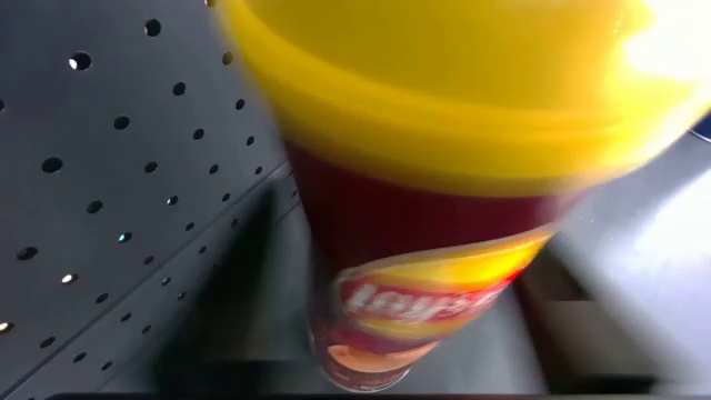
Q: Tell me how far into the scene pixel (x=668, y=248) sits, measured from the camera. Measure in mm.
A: 267 mm
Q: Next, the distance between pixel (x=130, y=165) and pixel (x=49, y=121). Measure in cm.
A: 3.6 cm
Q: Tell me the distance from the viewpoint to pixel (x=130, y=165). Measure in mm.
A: 162 mm
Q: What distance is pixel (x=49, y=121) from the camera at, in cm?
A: 12.9 cm
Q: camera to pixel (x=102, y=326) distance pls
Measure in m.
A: 0.193 m
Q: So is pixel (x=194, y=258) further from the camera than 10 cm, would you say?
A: Yes
